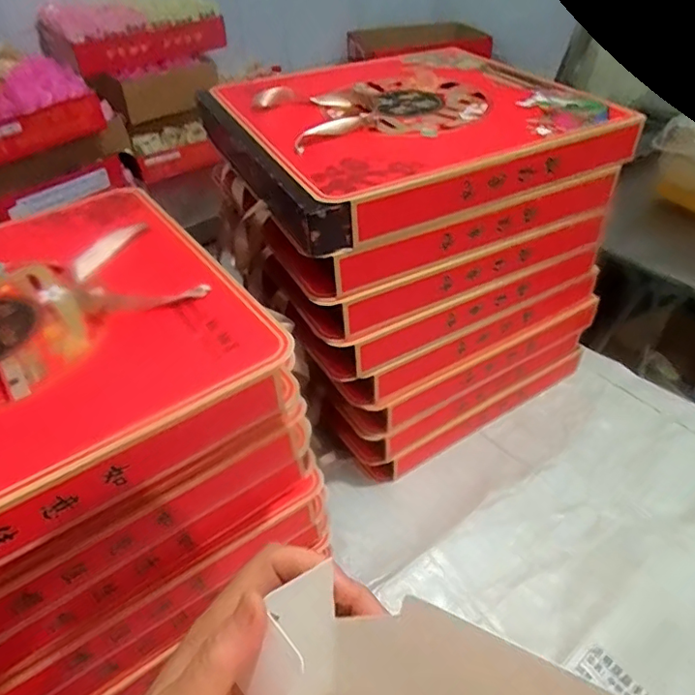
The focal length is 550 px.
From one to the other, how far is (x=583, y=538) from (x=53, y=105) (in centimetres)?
129.0

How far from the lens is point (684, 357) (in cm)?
160.0

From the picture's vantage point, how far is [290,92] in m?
0.761

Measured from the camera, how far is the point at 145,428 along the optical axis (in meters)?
0.425

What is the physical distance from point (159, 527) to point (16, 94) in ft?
3.254

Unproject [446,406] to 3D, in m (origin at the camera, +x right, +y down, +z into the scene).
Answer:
(0.151, 0.089, 0.833)

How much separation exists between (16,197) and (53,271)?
818mm

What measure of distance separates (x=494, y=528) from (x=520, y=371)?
0.844 ft

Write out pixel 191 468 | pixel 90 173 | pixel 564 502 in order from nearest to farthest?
1. pixel 191 468
2. pixel 564 502
3. pixel 90 173

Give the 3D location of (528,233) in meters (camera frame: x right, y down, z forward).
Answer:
(0.238, -0.149, 0.717)

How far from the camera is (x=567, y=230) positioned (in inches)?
29.34

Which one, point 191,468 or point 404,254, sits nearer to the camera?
point 191,468

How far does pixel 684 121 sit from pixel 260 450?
1.318m

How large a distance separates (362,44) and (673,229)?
1415 mm

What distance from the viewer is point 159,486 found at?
1.657 feet

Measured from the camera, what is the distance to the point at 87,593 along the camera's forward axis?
0.520 metres

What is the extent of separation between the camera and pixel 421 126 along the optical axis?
70.4cm

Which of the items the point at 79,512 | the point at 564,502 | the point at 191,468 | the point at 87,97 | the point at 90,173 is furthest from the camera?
the point at 90,173

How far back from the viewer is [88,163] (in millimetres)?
1316

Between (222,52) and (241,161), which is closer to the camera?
(241,161)

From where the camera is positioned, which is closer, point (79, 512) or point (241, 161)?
point (79, 512)

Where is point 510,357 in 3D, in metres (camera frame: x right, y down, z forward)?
(0.253, 0.016, 0.848)

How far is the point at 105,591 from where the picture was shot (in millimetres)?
533
